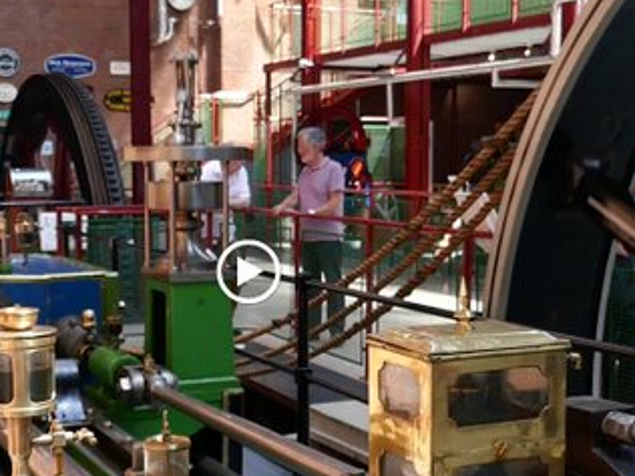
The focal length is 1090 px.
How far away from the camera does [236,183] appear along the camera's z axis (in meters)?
8.64

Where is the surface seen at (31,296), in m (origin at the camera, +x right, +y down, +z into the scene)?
(-1.03, 0.21, 3.83)

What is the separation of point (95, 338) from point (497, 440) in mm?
2588

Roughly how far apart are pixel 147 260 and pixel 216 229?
630cm

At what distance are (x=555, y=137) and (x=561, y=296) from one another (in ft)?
1.57

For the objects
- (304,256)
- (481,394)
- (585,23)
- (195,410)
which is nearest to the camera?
(481,394)

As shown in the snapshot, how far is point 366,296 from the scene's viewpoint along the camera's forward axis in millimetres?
3824

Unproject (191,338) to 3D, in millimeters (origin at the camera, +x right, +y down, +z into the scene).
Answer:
(-442, 354, 3815)

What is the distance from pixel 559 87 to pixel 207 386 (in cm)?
161

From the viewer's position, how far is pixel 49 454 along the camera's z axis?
205 cm

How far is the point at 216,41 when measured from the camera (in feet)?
55.7

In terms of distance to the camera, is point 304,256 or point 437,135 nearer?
point 304,256

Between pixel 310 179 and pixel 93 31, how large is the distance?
437 inches

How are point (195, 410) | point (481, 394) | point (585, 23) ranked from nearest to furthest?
point (481, 394) → point (195, 410) → point (585, 23)

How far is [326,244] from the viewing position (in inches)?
262

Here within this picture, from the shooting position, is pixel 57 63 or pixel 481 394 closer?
pixel 481 394

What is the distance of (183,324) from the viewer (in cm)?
379

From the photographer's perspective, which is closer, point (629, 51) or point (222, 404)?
point (629, 51)

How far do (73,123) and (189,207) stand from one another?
6822mm

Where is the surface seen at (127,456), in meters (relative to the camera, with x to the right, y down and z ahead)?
(-0.52, 0.61, 2.97)

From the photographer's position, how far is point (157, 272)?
12.6 ft

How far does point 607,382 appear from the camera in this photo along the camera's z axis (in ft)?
14.6

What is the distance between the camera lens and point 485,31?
12.9m
